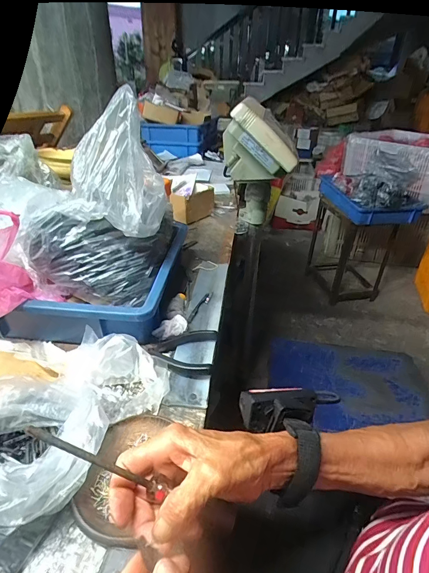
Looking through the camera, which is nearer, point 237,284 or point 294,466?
point 294,466

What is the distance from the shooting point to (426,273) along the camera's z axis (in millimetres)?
1519

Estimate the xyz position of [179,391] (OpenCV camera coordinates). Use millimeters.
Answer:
(-41, 124, 395)

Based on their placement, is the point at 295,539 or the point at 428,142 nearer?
the point at 295,539

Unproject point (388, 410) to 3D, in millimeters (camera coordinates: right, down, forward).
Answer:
(521, 371, 999)

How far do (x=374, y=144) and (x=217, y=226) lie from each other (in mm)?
1411

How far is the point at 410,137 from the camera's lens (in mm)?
1795

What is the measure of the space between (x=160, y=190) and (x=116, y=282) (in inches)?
5.71

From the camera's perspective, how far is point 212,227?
0.824 m

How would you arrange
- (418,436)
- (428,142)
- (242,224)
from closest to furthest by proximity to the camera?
1. (418,436)
2. (242,224)
3. (428,142)

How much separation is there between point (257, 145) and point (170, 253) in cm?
26.6

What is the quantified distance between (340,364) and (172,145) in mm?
1112

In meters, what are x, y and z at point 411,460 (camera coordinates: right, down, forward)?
(0.177, 0.156, 0.298)

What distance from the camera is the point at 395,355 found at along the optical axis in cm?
119.4

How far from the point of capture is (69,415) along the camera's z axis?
1.086ft

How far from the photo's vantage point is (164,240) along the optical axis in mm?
526

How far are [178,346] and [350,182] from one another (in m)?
1.265

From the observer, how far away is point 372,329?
1.454 meters

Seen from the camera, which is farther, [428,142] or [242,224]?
[428,142]

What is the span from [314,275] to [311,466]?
64.15 inches

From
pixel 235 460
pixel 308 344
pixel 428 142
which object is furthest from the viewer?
pixel 428 142

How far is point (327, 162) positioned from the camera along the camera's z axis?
8.504 ft

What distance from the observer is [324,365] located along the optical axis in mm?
1149
